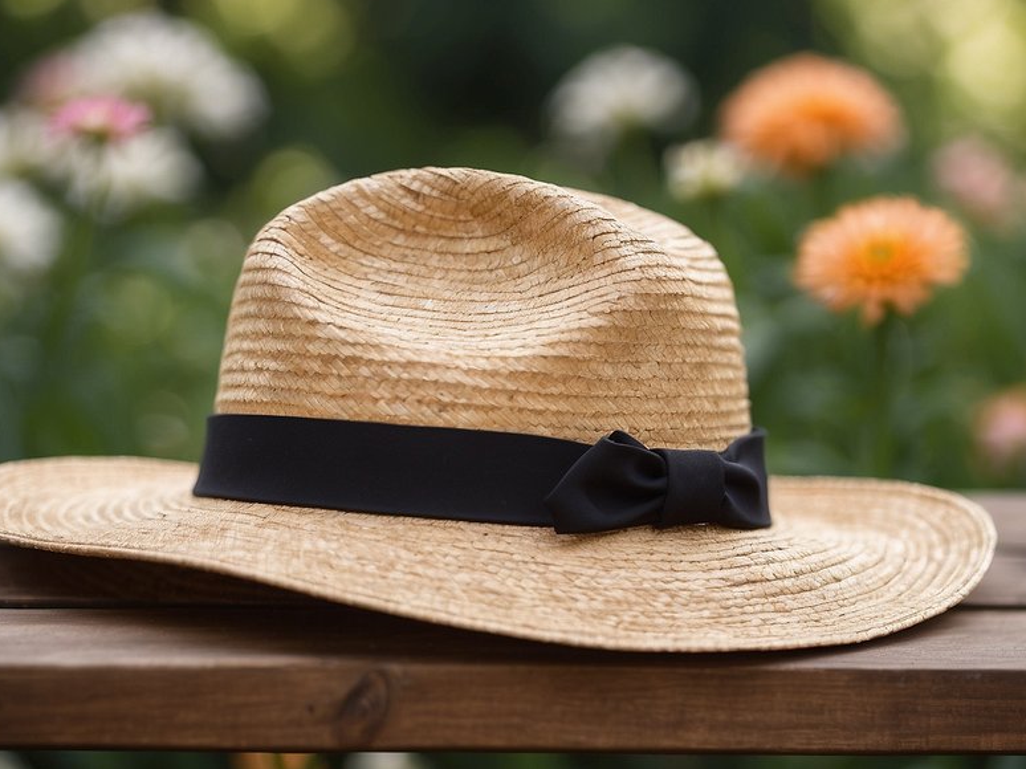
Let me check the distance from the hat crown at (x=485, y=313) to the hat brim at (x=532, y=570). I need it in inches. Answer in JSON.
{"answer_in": 4.3}
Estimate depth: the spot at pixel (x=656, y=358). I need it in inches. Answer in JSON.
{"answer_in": 23.7}
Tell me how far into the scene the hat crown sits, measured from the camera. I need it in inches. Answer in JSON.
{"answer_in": 24.4}
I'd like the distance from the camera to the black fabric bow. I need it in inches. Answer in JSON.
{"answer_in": 23.0}
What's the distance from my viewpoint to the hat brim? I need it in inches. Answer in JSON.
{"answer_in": 21.9}
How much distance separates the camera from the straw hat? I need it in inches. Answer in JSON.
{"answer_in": 22.8}
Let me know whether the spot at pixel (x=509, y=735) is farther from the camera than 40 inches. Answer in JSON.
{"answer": false}
